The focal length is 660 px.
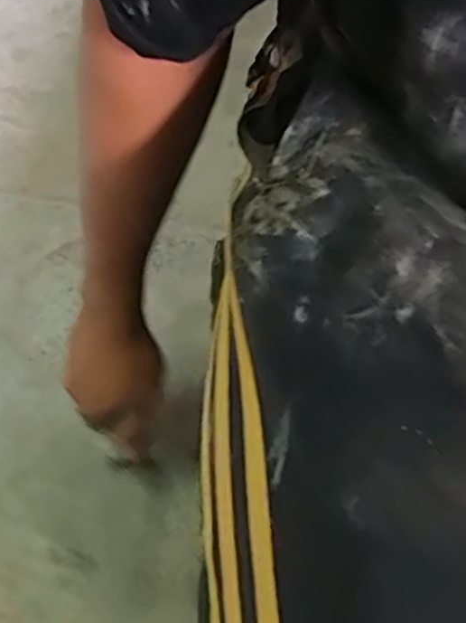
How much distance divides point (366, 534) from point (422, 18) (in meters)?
0.164

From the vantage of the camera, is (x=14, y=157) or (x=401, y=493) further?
(x=14, y=157)

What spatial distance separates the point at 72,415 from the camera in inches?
26.87

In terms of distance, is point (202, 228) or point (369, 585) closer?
point (369, 585)

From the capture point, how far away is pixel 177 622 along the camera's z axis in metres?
0.604

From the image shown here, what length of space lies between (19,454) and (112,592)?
0.156 m

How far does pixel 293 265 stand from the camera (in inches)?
10.50

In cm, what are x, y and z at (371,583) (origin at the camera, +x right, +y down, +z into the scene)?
(3.7, 7.4, 20.5)

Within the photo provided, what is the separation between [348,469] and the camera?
0.220 meters

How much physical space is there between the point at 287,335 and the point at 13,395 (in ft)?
1.687

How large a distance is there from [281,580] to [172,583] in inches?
16.86

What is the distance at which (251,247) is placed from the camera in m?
0.285

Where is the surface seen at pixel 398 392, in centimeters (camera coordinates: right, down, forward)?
(5.2, 2.5, 22.9)

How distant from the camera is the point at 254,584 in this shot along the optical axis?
0.763ft

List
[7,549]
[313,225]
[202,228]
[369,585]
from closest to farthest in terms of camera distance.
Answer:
[369,585], [313,225], [7,549], [202,228]

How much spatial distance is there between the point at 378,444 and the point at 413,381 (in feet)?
0.083

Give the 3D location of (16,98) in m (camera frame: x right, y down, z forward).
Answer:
(-0.305, -0.301, 0.883)

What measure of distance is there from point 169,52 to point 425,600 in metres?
0.261

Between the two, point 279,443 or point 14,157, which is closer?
point 279,443

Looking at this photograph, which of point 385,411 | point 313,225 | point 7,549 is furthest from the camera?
point 7,549

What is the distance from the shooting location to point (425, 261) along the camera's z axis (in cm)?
25.6

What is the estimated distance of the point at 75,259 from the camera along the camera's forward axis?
2.466 ft

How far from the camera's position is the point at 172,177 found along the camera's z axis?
453 millimetres
